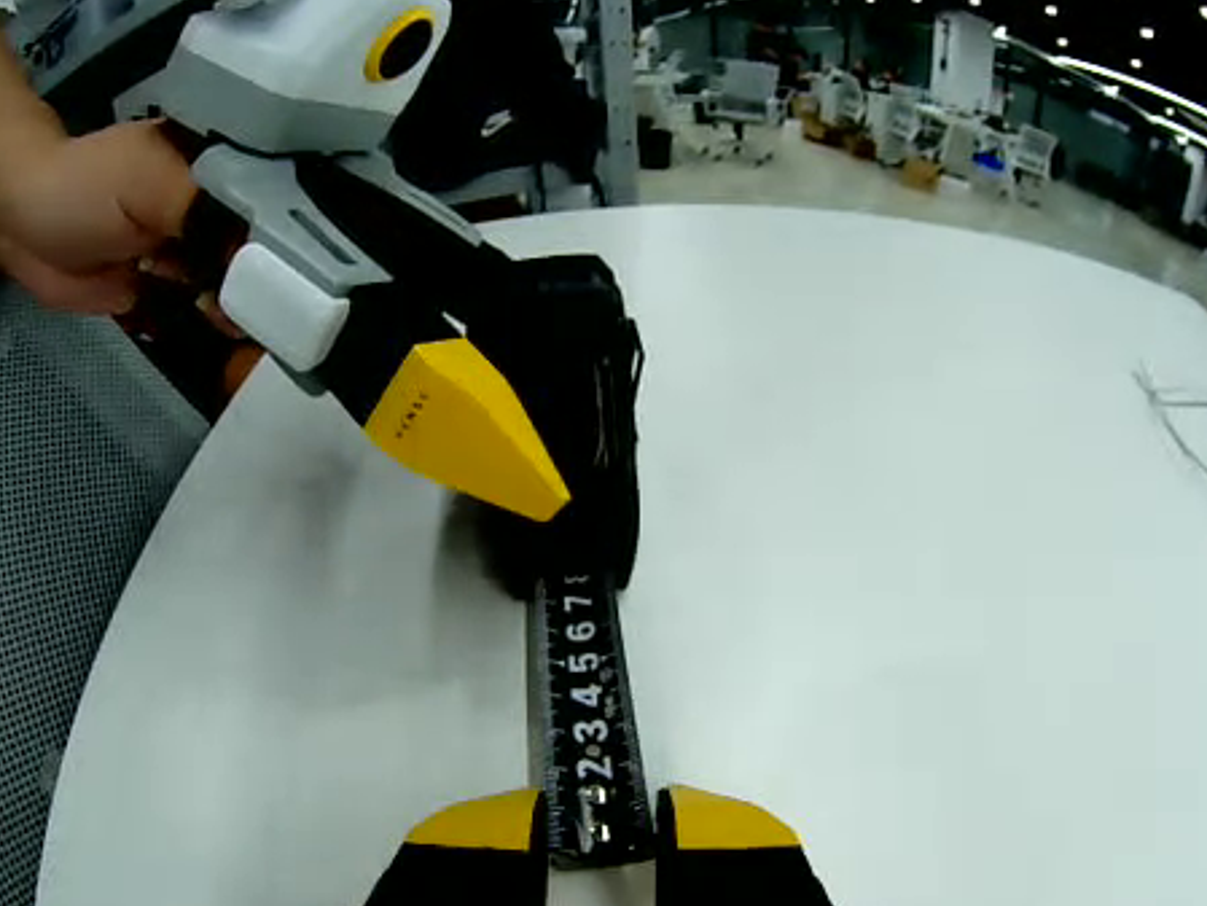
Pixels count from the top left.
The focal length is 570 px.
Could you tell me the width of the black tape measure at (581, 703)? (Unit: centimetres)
about 2.2 cm

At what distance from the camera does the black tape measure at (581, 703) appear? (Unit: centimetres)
about 12.4 cm

